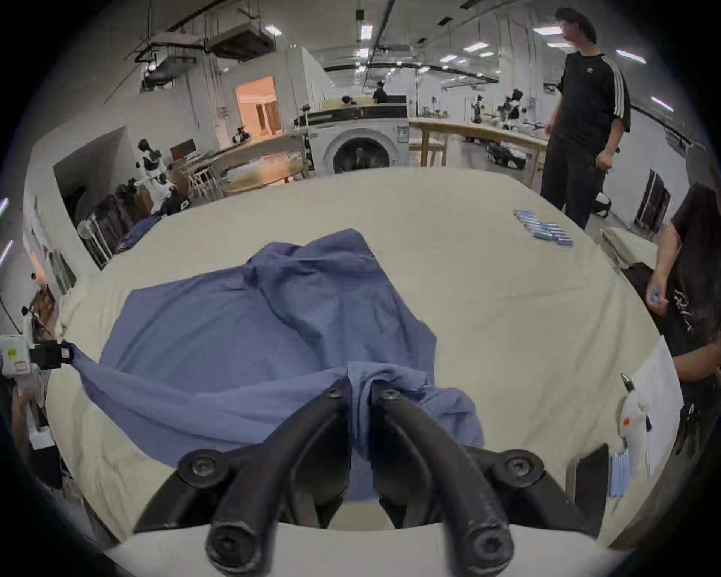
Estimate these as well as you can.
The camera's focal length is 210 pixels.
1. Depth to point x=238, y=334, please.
24.9 cm
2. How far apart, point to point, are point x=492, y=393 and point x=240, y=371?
28.4 cm
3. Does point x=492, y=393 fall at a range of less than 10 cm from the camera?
No
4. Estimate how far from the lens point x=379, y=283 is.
28.1 cm
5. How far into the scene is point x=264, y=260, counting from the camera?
27.0 cm
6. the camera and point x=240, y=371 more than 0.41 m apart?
No
